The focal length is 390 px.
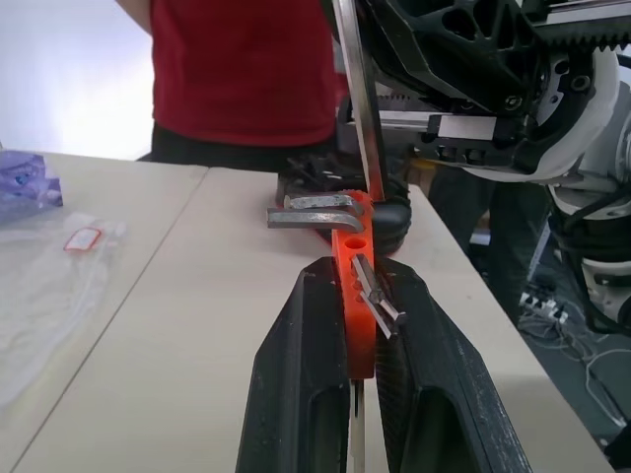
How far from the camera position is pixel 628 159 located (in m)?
0.199

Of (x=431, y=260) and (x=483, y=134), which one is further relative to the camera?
(x=431, y=260)

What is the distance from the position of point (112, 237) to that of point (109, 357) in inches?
7.21

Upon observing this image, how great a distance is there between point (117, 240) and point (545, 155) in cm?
42.3

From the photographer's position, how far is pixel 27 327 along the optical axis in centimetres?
30.5

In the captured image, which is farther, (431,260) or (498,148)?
(431,260)

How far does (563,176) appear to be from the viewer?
0.210 metres

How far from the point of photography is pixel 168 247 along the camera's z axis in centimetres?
43.6

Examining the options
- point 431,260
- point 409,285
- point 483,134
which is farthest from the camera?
point 431,260

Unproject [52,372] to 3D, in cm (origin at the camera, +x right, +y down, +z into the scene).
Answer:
(-18.8, 9.6, 27.6)

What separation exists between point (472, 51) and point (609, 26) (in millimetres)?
48

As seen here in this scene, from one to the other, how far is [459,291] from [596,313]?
0.527ft

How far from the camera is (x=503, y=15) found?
0.097 metres

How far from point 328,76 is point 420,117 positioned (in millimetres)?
679

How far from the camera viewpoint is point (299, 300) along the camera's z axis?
7.5cm

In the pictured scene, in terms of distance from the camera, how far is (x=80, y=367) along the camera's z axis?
0.934 feet

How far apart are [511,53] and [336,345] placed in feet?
0.317

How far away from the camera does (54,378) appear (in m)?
0.272

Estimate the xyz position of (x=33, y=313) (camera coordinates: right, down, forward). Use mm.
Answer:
(-234, 62, 319)

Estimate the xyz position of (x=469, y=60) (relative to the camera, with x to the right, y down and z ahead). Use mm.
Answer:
(40, -46, 100)

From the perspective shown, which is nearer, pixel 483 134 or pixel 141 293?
pixel 483 134

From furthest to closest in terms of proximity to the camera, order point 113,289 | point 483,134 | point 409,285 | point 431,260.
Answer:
point 431,260 → point 113,289 → point 483,134 → point 409,285

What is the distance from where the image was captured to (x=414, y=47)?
84 millimetres
